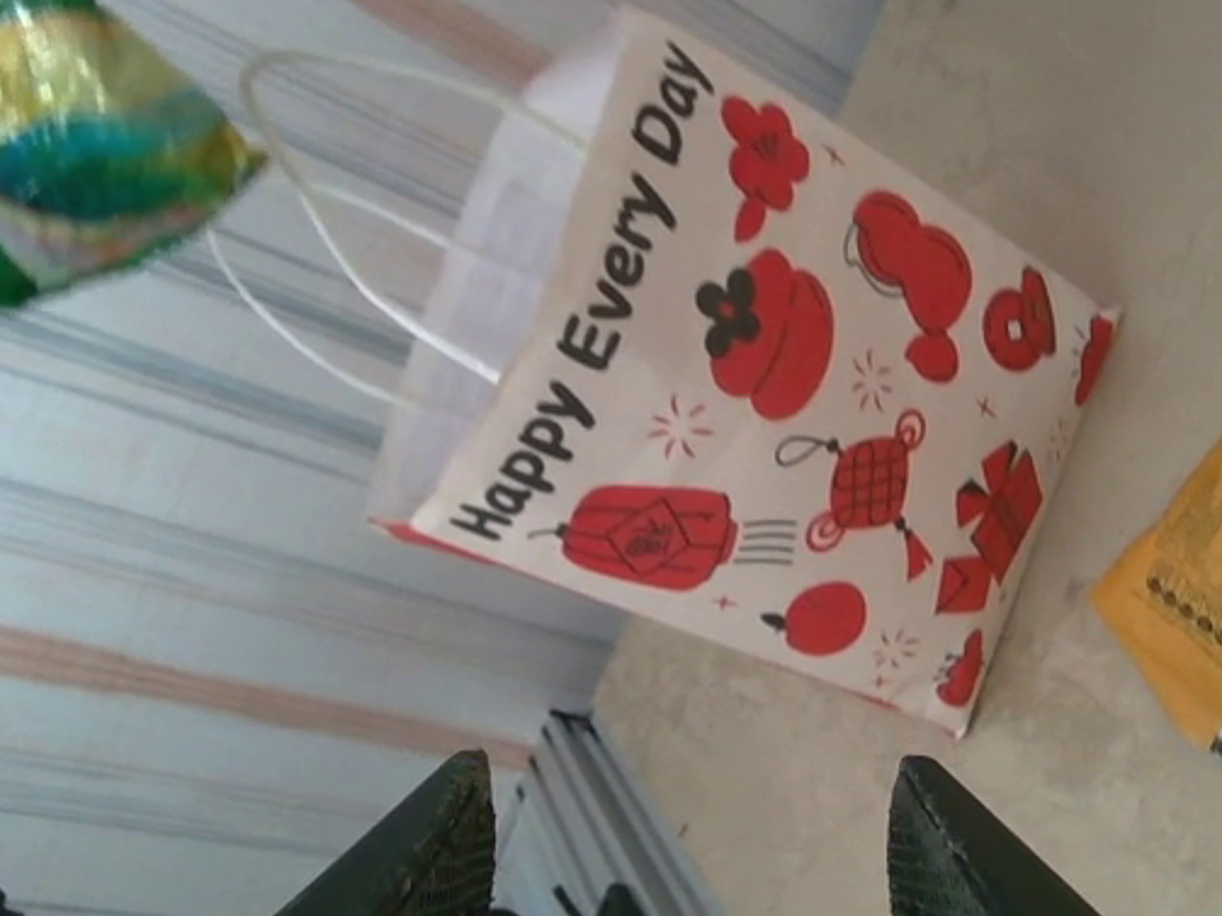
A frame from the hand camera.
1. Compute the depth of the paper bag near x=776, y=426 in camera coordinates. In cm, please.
Estimated at 32.2 centimeters.
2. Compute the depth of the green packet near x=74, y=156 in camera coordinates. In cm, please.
Estimated at 21.6 centimeters.
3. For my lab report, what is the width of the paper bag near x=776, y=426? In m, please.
0.186 meters or so.
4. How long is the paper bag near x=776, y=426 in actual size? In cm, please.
Somewhere around 28.1 centimeters.
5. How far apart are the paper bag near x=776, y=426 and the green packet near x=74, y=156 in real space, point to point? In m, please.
approx 0.208 meters
